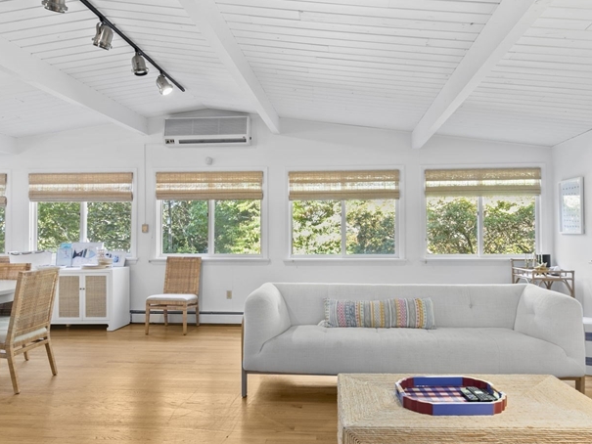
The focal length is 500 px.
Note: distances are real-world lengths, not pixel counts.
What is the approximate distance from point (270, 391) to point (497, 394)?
5.88ft

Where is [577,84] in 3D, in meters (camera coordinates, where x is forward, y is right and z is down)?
(3.66, 2.11, -1.02)

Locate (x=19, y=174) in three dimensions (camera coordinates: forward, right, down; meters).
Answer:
(6.76, -3.62, -0.62)

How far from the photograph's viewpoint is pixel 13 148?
6681 mm

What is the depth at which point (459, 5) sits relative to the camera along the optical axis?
2726 millimetres

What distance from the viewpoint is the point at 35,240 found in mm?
6761

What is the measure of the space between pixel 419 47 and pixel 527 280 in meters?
3.09

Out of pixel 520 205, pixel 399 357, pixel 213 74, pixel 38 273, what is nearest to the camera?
pixel 399 357

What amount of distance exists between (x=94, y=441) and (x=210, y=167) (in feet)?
13.8

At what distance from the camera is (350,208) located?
20.7 ft

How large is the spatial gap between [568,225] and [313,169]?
2996 millimetres

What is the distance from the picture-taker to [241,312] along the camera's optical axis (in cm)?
623

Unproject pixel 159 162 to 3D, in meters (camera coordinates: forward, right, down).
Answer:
(6.58, -1.76, -0.76)

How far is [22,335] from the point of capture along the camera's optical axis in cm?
372

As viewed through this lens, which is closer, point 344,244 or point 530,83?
point 530,83

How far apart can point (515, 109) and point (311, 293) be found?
2537 mm

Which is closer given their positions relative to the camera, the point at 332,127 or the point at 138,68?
the point at 138,68

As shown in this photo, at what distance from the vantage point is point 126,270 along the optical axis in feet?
21.1

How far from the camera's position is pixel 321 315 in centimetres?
387

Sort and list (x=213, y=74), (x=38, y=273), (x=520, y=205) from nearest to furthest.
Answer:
(x=38, y=273) → (x=213, y=74) → (x=520, y=205)

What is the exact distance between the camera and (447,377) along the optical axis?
7.77ft

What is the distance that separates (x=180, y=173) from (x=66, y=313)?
7.09 feet

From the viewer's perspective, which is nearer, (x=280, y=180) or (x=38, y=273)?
(x=38, y=273)
